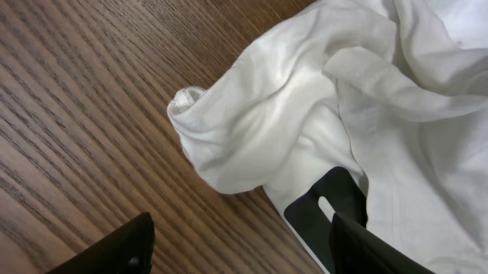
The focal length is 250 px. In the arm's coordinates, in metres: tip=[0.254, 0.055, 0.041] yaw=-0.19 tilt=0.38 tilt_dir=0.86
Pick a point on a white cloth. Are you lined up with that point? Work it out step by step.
White cloth: at (285, 111)
Spot straight below the gripper: (226, 185)
Offset right in the image ≈ 0.031 m
Offset up in the image ≈ 0.043 m
Image right, in the arm's axes = (cos(yaw), sin(yaw)) = (cos(-0.19), sin(-0.19)) = (0.982, -0.189)
Image up, in the arm's axes = (-sin(yaw), cos(yaw)) = (0.189, 0.982)
Move = offset right × image right + offset up × image up = 0.031 × (0.982, -0.189) + 0.043 × (0.189, 0.982) = (0.039, 0.036) m
Goal = tip + move = (0.254, 0.055) + (0.039, 0.036) = (0.293, 0.091) m
Length of the move = √(0.039² + 0.036²) = 0.053 m
Lined up (within 0.02 m)? 0.053 ≥ 0.02, so no
